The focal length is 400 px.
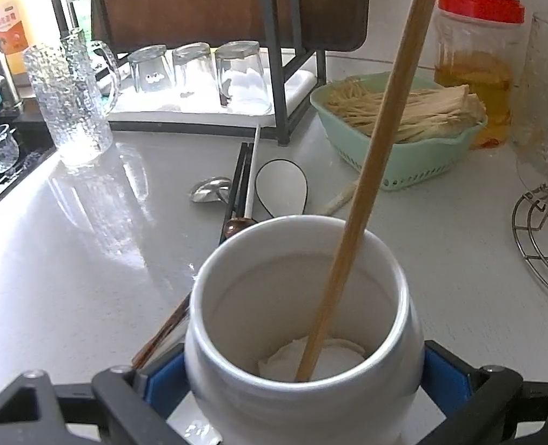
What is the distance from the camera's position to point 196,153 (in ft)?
1.448

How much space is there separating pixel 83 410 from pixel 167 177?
352mm

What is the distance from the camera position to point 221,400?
95 mm

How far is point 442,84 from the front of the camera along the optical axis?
387 mm

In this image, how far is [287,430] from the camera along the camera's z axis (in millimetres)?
90

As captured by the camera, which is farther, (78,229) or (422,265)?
(78,229)

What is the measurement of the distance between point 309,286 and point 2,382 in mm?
264

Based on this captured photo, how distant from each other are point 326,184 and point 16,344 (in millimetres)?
309

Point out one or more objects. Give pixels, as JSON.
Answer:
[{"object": "white ceramic jar", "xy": [303, 352]}]

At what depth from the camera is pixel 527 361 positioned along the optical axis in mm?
212

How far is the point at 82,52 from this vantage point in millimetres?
408

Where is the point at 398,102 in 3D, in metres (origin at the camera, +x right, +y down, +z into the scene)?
(0.039, -0.039, 0.118)

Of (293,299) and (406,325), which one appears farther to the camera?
(293,299)

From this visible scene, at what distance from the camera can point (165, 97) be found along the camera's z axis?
0.528 metres

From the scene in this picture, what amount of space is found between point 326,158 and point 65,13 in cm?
38.9

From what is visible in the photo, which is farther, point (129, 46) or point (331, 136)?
point (129, 46)

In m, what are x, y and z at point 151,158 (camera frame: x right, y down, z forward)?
(-0.143, -0.076, 0.447)

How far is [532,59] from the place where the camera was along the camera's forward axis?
1.106ft
